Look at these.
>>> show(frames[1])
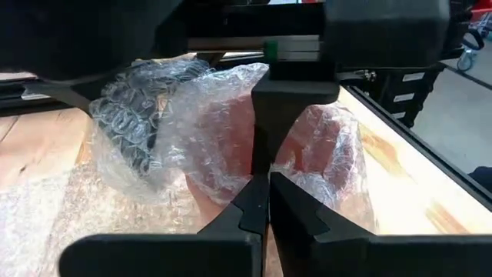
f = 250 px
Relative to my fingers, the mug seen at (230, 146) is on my left.
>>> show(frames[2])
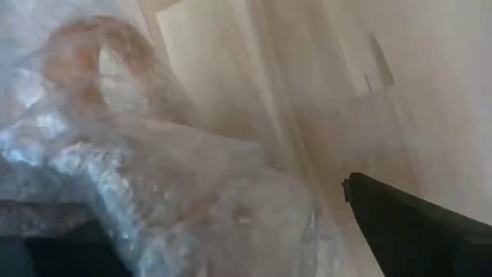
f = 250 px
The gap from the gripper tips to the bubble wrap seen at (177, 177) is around 39 millimetres.
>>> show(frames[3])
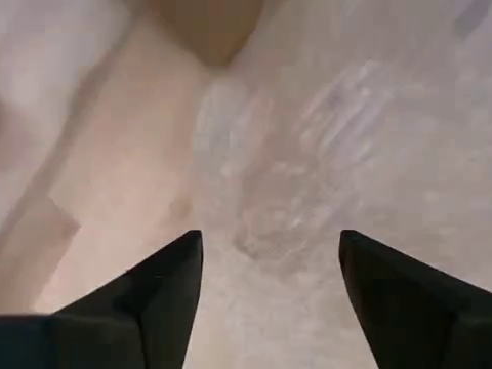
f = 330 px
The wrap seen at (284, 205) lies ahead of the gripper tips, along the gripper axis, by 66 millimetres.
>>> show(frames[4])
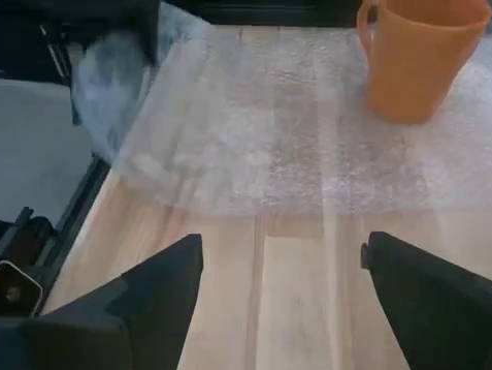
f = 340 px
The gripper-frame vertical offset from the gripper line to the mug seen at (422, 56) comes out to 61 millimetres up.
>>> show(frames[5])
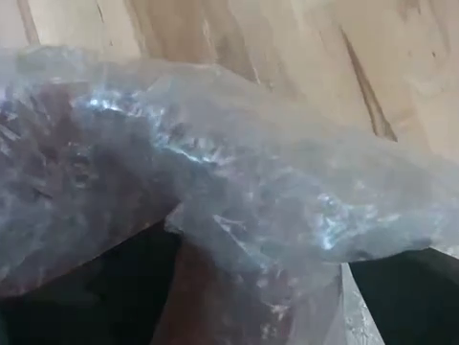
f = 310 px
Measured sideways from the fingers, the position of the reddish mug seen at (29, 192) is 83 millimetres to the left.
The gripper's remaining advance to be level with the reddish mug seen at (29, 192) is 6 millimetres.
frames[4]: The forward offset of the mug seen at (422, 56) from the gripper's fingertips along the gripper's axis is 205 millimetres.
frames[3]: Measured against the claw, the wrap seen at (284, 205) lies right.
